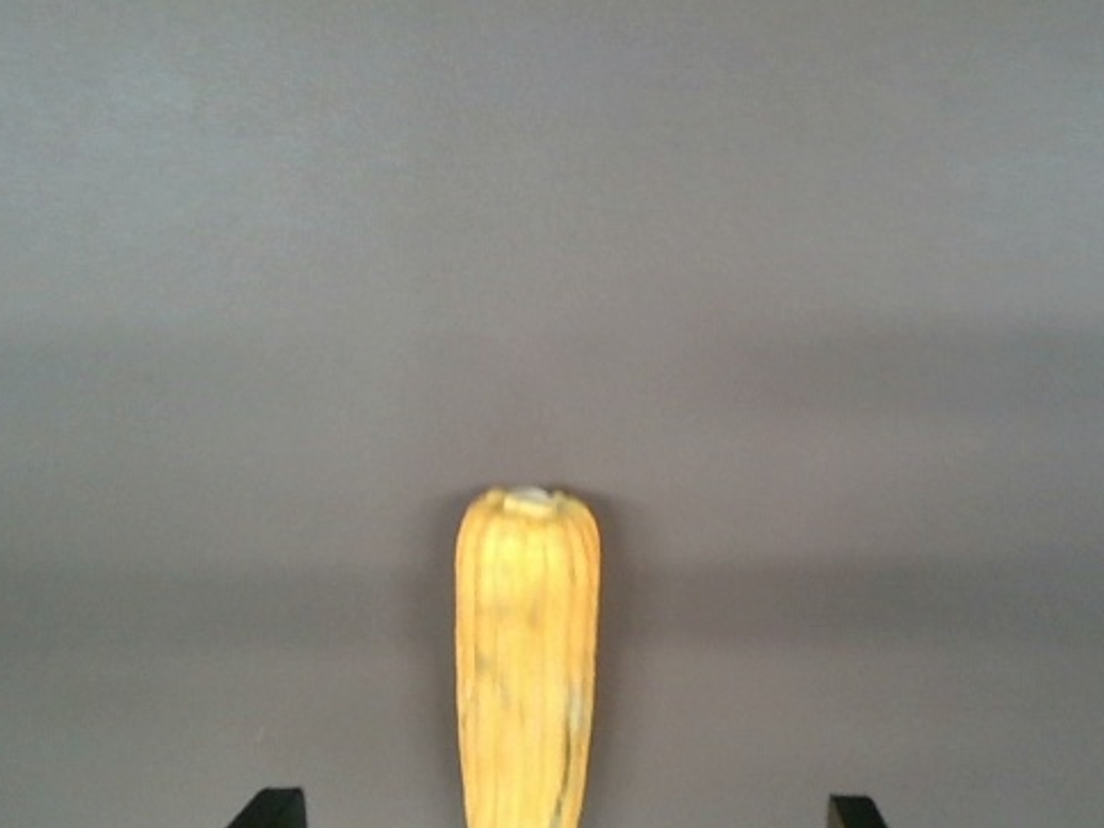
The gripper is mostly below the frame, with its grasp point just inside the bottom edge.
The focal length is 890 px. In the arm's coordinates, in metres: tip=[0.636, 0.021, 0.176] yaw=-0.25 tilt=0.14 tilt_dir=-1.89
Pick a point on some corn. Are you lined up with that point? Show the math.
Corn: pixel (528, 553)
Where the gripper would land: (600, 564)
Error right in the image ≈ -0.023 m
Error up in the image ≈ 0.008 m
Image right, in the arm's axes = (cos(yaw), sin(yaw)) = (cos(-0.25), sin(-0.25)) = (0.969, -0.247)
Image up, in the arm's axes = (-sin(yaw), cos(yaw)) = (0.247, 0.969)
Move = error right × image right + error up × image up = -0.023 × (0.969, -0.247) + 0.008 × (0.247, 0.969) = (-0.020, 0.013) m
Target = tip + move = (0.636, 0.021) + (-0.020, 0.013) = (0.616, 0.034) m
Length of the move = √((-0.020)² + 0.013²) = 0.024 m
Lined up (within 0.02 m)? 0.024 ≥ 0.02, so no
